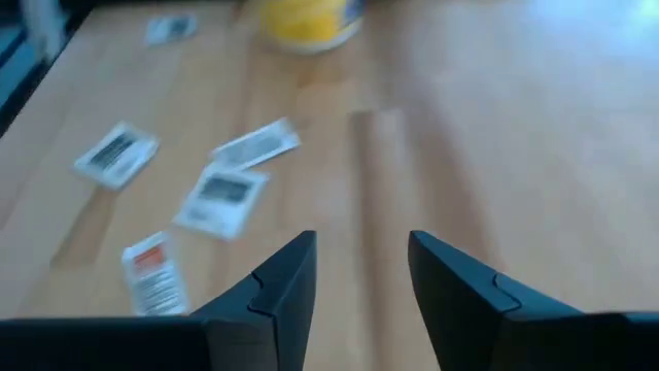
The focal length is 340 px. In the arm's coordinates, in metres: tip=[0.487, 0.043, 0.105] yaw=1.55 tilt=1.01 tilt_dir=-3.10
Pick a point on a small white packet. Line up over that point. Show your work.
Small white packet: at (113, 161)
Going straight down, the gripper lands at: (370, 329)
Error right in the image ≈ -0.201 m
Error up in the image ≈ 0.127 m
Image right, in the arm's axes = (cos(yaw), sin(yaw)) = (cos(1.55), sin(1.55)) = (0.021, 1.000)
Image up, in the arm's axes = (-sin(yaw), cos(yaw)) = (-1.000, 0.021)
Move = error right × image right + error up × image up = -0.201 × (0.021, 1.000) + 0.127 × (-1.000, 0.021) = (-0.131, -0.198) m
Target = tip + move = (0.487, 0.043) + (-0.131, -0.198) = (0.356, -0.155) m
Length of the move = √((-0.131)² + (-0.198)²) = 0.237 m
Lined up to begin with (within 0.02 m)? 0.237 ≥ 0.02, so no
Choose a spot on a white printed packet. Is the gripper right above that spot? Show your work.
White printed packet: at (154, 281)
Going straight down, the gripper lands at: (370, 329)
Error right in the image ≈ -0.136 m
Error up in the image ≈ 0.028 m
Image right, in the arm's axes = (cos(yaw), sin(yaw)) = (cos(1.55), sin(1.55)) = (0.021, 1.000)
Image up, in the arm's axes = (-sin(yaw), cos(yaw)) = (-1.000, 0.021)
Move = error right × image right + error up × image up = -0.136 × (0.021, 1.000) + 0.028 × (-1.000, 0.021) = (-0.031, -0.135) m
Target = tip + move = (0.487, 0.043) + (-0.031, -0.135) = (0.456, -0.092) m
Length of the move = √((-0.031)² + (-0.135)²) = 0.139 m
Lined up (within 0.02 m)? 0.139 ≥ 0.02, so no
